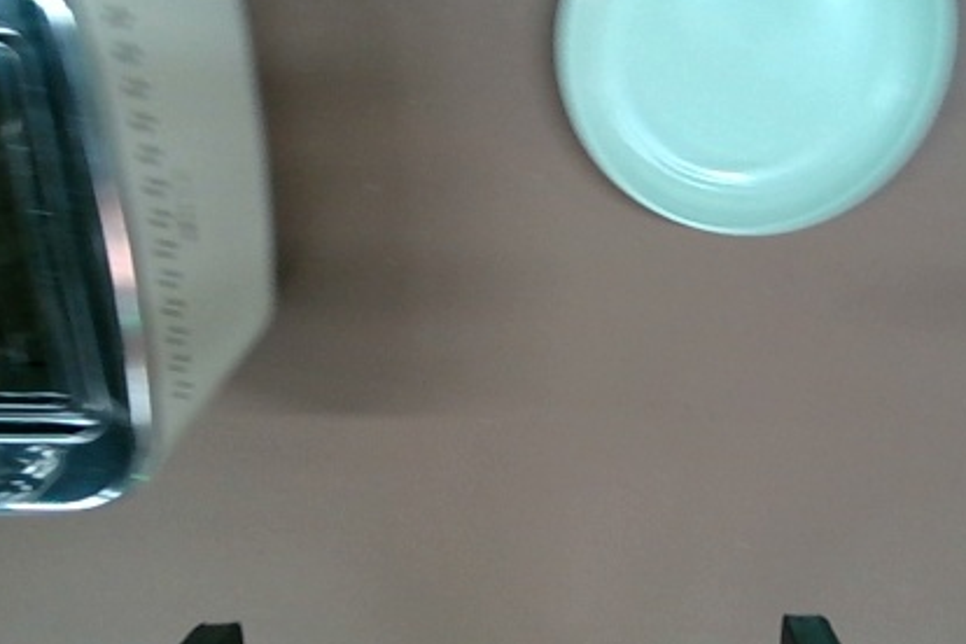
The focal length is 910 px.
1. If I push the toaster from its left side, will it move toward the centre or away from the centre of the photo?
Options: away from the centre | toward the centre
toward the centre
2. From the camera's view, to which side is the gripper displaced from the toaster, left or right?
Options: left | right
right
